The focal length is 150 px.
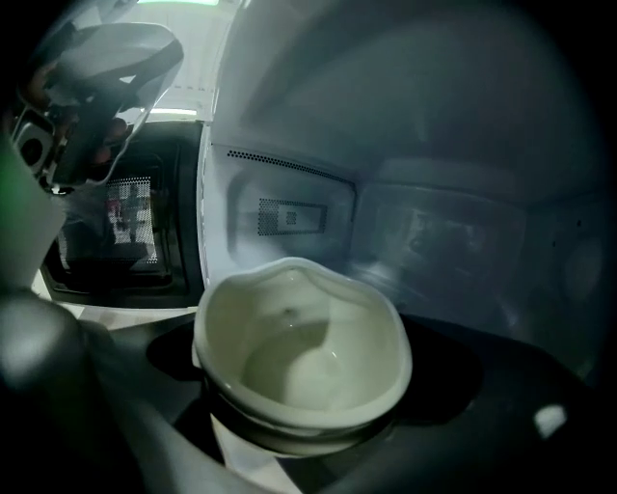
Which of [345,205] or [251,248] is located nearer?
[251,248]

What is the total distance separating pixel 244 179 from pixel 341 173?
15.2 centimetres

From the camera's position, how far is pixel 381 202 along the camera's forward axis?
24.1cm

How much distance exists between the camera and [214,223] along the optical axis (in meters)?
0.146

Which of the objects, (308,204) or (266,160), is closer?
(266,160)

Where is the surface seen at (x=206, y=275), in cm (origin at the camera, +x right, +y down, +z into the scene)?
(-12.5, 3.8, 16.1)

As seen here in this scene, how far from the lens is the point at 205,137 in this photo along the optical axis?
115 mm

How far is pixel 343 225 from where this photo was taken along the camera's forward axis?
291 millimetres

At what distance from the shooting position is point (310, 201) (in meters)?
0.242

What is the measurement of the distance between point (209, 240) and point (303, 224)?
0.495 feet

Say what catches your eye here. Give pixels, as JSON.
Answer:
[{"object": "cream cup", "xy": [304, 362]}]

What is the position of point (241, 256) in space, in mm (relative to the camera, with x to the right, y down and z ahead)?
(-87, 15, 186)

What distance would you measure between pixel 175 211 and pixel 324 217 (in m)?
0.230

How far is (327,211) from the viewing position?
0.882 feet

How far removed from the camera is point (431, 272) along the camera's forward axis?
186 millimetres

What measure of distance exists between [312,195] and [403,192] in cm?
15.1

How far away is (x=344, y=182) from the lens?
0.812 feet

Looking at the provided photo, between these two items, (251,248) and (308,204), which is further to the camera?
(308,204)
